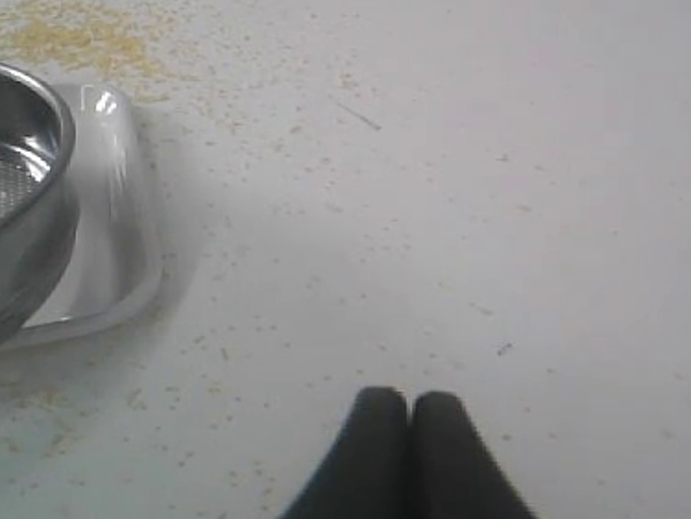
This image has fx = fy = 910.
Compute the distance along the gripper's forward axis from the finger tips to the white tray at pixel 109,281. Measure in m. 0.24
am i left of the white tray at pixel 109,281 No.
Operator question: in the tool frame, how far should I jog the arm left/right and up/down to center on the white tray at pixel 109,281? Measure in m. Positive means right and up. (-0.12, -0.09)
